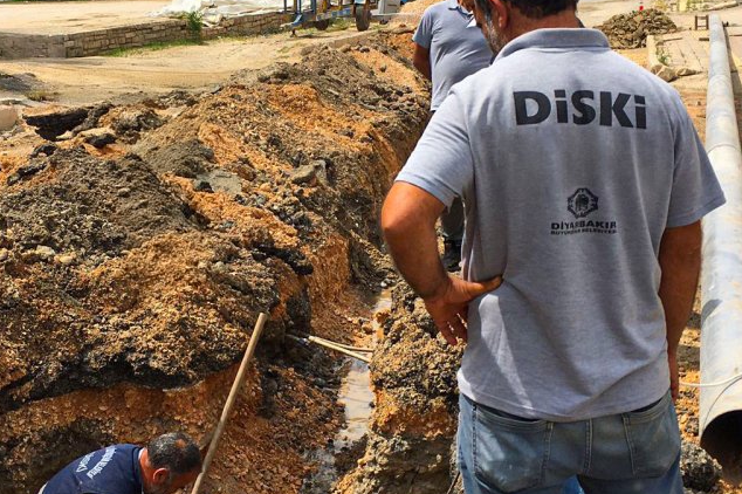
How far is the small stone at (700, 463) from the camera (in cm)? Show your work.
Edges: (695, 442), (695, 490)
True size: about 18.2 cm
Size in the image = 490 - 442 = 48 px
Focal length: about 1120 px
Depth = focal length * true size / size in the image = 1120 * 18.2 / 48 = 424.7 cm
